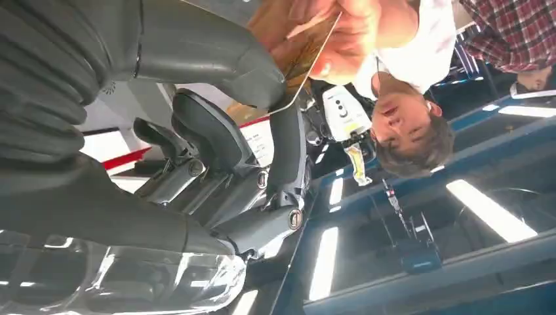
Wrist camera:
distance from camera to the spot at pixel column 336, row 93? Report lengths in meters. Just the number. 1.89
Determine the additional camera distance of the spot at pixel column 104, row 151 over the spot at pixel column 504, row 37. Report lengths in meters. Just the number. 1.57
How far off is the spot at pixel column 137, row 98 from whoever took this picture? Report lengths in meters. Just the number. 1.24
